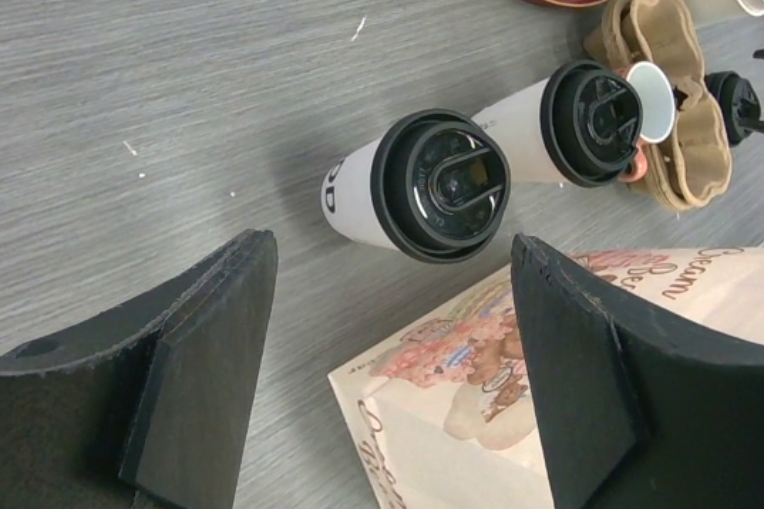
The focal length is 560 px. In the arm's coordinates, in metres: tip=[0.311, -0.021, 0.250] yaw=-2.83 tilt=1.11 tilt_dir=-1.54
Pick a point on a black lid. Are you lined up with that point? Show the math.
Black lid: at (591, 107)
Spot straight below the gripper: (207, 254)
Error right in the image ≈ 0.220 m
Error up in the image ≈ 0.099 m
Image right, in the arm's axes = (cos(yaw), sin(yaw)) = (cos(-2.83), sin(-2.83)) = (-0.952, -0.307)
Image up, in the arm's axes = (-sin(yaw), cos(yaw)) = (0.307, -0.952)
Move = error right × image right + error up × image up = 0.220 × (-0.952, -0.307) + 0.099 × (0.307, -0.952) = (-0.179, -0.162) m
Target = tip + move = (0.311, -0.021) + (-0.179, -0.162) = (0.132, -0.183) m
Length of the move = √((-0.179)² + (-0.162)²) = 0.241 m
Lined up (within 0.02 m)? 0.241 ≥ 0.02, so no
